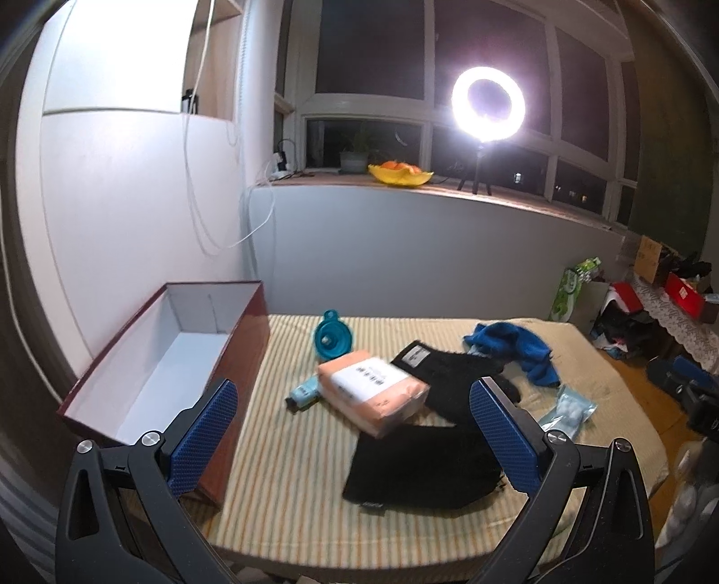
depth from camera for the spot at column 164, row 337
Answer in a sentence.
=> The z-distance from the camera to the spot at column 164, row 337 is 38.9 centimetres.
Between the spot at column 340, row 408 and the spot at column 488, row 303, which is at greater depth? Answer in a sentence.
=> Of the pair the spot at column 340, row 408 and the spot at column 488, row 303, the one farther out is the spot at column 488, row 303.
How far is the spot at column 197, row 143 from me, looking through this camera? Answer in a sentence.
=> The estimated depth of the spot at column 197, row 143 from the camera is 43.5 centimetres.
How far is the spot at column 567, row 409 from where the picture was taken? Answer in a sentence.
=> The distance between the lens and the spot at column 567, row 409 is 28.1 centimetres.
